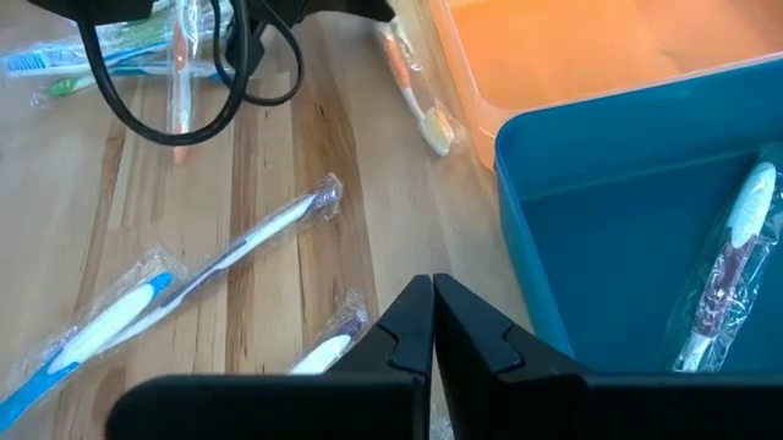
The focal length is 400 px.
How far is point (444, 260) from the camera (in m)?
0.223
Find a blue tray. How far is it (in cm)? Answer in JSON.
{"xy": [624, 165], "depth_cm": 22.0}
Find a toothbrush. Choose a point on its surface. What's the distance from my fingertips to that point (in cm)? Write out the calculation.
Where the fingertips would meet: at (438, 288), depth: about 10.9 cm
Toothbrush: at (322, 201), depth: about 24.9 cm
Ahead = object depth - fingertip depth = 24.9 - 10.9 = 14.0 cm
Right of the fingertips: about -5.9 cm
Down from the fingertips: about -3.1 cm
Straight-line distance = sqrt(ahead^2 + right^2 + down^2) = sqrt(14.0^2 + (-5.9)^2 + (-3.1)^2) = 15.5 cm
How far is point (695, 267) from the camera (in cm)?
20.3
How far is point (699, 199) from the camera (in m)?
0.218
